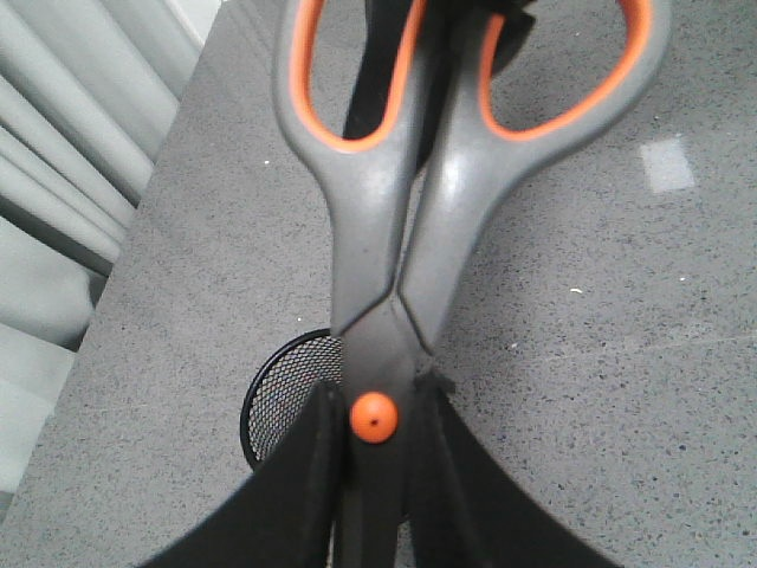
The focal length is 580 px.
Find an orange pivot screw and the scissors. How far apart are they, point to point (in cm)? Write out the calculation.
Orange pivot screw: pixel (374, 417), depth ≈ 11.3 cm
Scissors: pixel (382, 446), depth ≈ 11.3 cm
Gap across the image ≈ 0.6 cm
Depth gap = 11.3 − 11.3 = 0.0 cm
Straight-line distance = √(gap across the image² + depth gap²) = √(0.6² + 0.0²) = 0.6 cm
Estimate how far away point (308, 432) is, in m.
0.090
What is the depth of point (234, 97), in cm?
73.2
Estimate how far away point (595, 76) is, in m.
0.522
